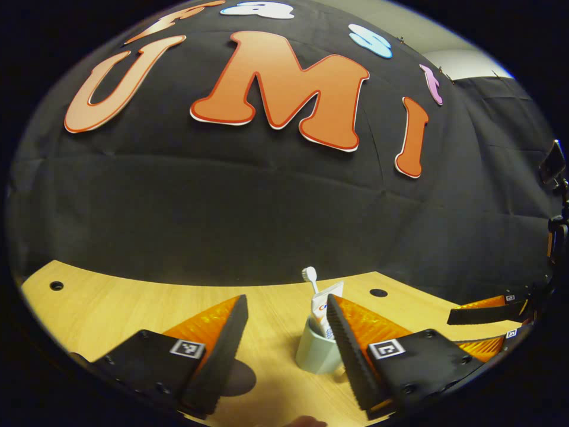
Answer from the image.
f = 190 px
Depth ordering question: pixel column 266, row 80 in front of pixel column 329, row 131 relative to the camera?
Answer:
yes
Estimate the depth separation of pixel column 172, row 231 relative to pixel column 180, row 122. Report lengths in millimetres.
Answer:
62 millimeters
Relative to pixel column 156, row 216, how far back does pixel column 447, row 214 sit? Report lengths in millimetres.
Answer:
245 millimeters
